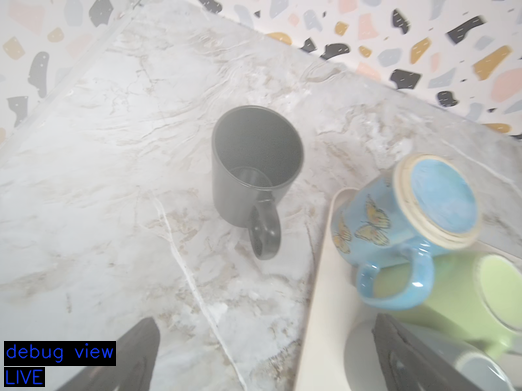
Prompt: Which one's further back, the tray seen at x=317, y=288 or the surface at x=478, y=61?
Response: the surface at x=478, y=61

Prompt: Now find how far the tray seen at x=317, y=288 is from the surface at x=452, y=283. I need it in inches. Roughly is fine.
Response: roughly 5 in

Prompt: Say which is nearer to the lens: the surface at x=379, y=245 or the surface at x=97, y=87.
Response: the surface at x=379, y=245

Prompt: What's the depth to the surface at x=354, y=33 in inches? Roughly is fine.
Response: roughly 15 in

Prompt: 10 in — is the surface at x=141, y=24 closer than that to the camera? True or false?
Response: false

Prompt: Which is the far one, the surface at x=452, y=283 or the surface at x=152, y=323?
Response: the surface at x=452, y=283

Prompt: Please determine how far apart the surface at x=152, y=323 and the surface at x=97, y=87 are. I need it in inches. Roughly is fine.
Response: roughly 12 in

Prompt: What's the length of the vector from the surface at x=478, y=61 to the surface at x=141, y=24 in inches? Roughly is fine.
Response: roughly 22 in

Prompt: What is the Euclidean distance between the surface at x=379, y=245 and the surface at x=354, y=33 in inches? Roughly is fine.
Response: roughly 15 in

